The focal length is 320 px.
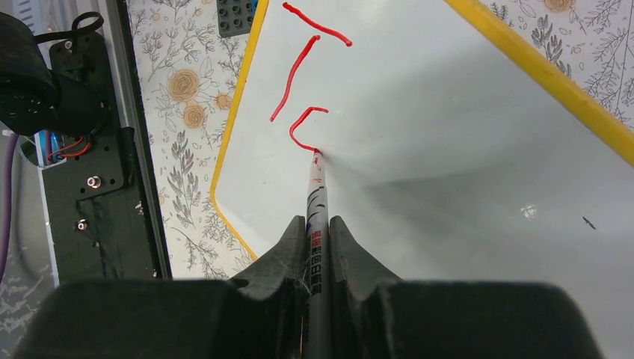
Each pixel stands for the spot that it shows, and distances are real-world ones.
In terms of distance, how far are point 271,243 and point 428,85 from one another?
0.652 ft

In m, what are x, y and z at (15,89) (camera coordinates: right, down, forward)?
(-0.254, -0.078, 0.267)

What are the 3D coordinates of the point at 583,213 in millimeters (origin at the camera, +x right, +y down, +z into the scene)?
(96, 11, 116)

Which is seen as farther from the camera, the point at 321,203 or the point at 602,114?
the point at 321,203

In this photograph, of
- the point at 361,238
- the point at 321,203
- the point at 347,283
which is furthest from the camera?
the point at 361,238

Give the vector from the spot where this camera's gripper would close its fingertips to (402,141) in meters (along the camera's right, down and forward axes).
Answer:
(0.040, -0.038, 0.004)

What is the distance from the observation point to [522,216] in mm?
131

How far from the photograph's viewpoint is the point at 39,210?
38.9 centimetres

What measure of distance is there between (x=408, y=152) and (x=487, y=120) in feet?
0.127

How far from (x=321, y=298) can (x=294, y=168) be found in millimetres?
122

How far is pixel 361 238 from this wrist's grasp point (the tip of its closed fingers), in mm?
64

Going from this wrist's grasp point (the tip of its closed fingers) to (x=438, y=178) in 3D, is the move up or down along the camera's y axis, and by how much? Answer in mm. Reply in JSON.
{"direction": "up", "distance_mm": 21}

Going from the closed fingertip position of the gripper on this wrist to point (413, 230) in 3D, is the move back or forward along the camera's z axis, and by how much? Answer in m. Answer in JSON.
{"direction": "forward", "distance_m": 0.025}

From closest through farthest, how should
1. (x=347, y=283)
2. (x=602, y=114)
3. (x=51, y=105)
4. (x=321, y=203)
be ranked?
(x=347, y=283) → (x=602, y=114) → (x=321, y=203) → (x=51, y=105)

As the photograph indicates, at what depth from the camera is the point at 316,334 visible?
3.74 inches

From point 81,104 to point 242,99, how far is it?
0.240 metres

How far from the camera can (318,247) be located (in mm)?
125

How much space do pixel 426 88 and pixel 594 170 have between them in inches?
2.56

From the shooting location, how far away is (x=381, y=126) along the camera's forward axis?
15.8 centimetres

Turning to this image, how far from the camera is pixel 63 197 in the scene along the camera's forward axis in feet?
1.255

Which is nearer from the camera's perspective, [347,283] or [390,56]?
[347,283]

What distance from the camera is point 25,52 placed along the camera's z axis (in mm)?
275

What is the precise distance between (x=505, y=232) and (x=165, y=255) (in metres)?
0.349

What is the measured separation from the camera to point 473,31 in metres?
0.113

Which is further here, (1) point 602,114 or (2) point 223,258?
(2) point 223,258

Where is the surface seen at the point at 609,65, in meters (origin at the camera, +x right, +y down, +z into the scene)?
(0.283, -0.115, 0.313)

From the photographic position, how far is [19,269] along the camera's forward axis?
1.267 ft
